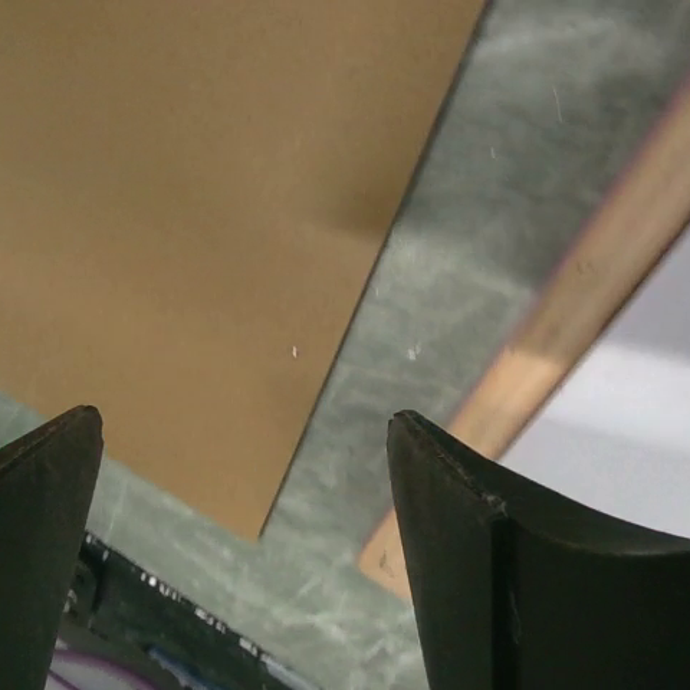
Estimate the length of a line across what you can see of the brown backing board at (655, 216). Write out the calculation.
Real size ≈ 1.8 cm
Opposite edges: (616, 185), (678, 235)
Apparent size = sqrt((678 - 616)^2 + (235 - 185)^2) = 80 px
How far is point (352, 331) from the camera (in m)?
0.214
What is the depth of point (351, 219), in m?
0.192
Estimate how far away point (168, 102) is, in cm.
20.0
